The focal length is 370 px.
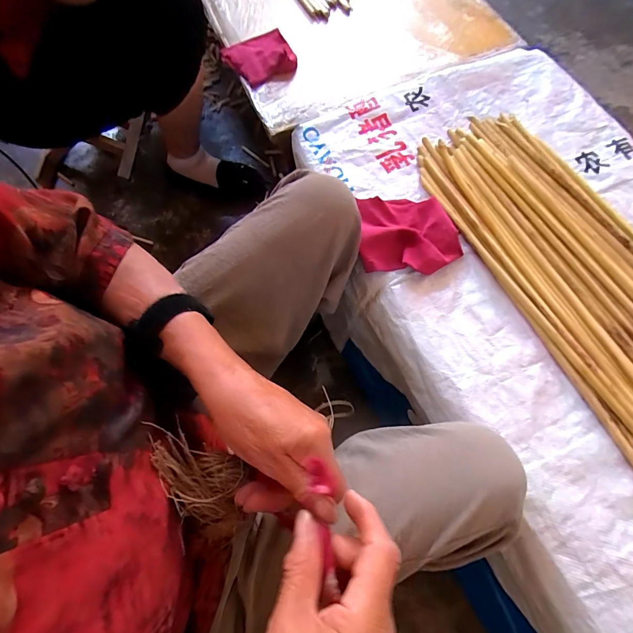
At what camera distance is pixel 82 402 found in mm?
215

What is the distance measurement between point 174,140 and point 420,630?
102.0 centimetres

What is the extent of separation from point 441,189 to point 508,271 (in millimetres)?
149

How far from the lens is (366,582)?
18.8cm

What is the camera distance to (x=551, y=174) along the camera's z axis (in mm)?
502

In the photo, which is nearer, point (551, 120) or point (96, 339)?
point (96, 339)

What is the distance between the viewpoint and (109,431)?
23.3 cm

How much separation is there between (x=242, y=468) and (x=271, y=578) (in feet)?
0.45

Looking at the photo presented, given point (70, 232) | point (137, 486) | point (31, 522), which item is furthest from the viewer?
point (70, 232)

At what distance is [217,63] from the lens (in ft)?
3.48

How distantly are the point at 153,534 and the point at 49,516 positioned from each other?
0.206ft

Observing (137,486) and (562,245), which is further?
(562,245)

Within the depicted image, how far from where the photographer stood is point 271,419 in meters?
0.24

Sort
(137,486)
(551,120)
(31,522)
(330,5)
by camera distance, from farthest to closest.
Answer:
(330,5)
(551,120)
(137,486)
(31,522)

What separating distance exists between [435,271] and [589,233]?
19.9 centimetres

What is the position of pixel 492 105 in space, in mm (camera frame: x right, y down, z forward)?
(279, -335, 581)

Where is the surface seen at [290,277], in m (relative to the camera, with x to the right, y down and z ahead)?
(-0.029, -0.044, 0.408)

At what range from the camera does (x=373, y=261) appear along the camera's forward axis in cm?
47.8

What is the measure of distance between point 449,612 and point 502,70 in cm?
87.6

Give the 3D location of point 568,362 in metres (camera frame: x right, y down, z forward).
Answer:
(0.293, 0.053, 0.426)

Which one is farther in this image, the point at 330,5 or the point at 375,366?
the point at 330,5

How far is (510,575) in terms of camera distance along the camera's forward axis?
408 mm

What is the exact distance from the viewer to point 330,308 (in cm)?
51.2
